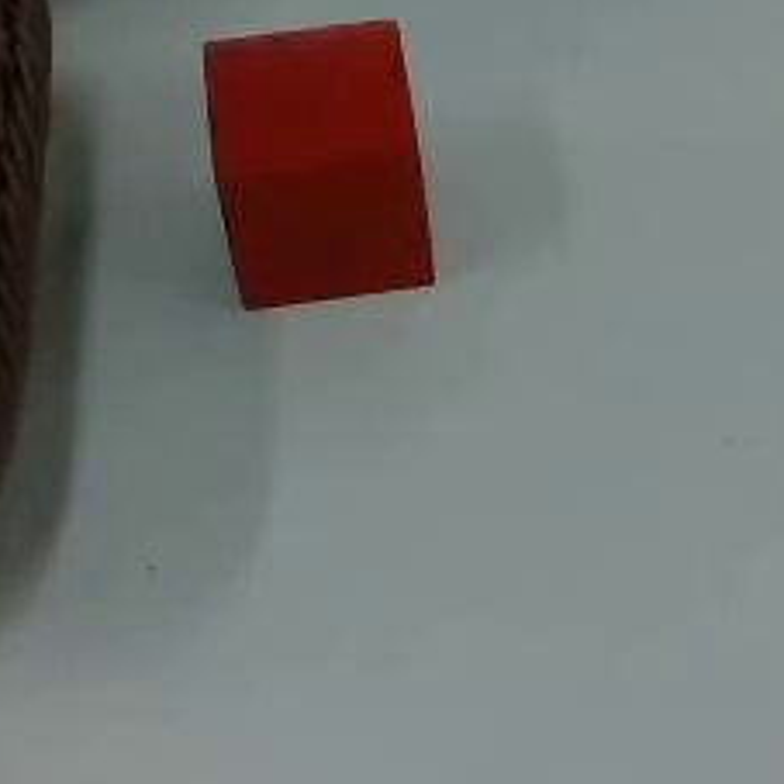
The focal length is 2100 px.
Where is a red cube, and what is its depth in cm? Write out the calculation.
Location: (312, 126)
Endpoints: (300, 31), (335, 294)
Apparent size = √((335 - 300)² + (294 - 31)²) = 265 px
True size ≈ 6.5 cm
Distance from the camera = focal length × true size / apparent size = 2100 × 6.5 / 265 = 51.5 cm
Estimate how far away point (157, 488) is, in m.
0.495
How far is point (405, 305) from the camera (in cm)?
52.7
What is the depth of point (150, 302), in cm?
53.4
